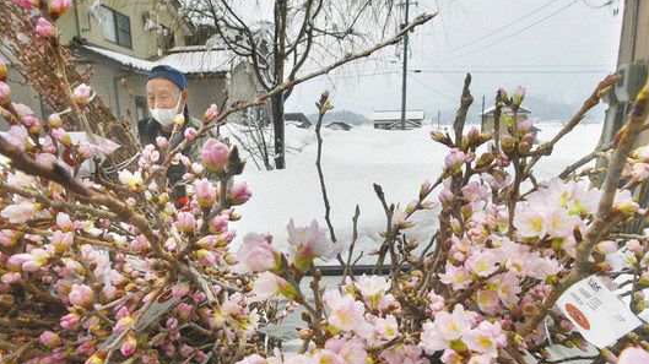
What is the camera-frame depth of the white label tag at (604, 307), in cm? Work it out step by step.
Edges: (573, 284), (620, 338)
Real span parallel to the image plane ≈ 9.7 cm
Span in pixels = sqrt((620 - 573)^2 + (338 - 284)^2) = 72 px
Focal length ≈ 390 px
Depth = focal length * real span / span in pixels = 390 * 9.7 / 72 = 52.5 cm
